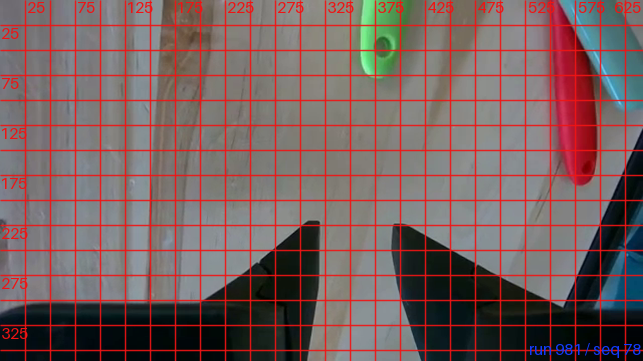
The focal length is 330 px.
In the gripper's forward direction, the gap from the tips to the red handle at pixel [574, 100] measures 4.9 centimeters.
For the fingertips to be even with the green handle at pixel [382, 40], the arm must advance 2.8 centimeters.
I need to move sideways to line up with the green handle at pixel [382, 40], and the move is 1.0 centimeters to the right.
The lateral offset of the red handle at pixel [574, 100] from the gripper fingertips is 10.0 centimeters to the right.
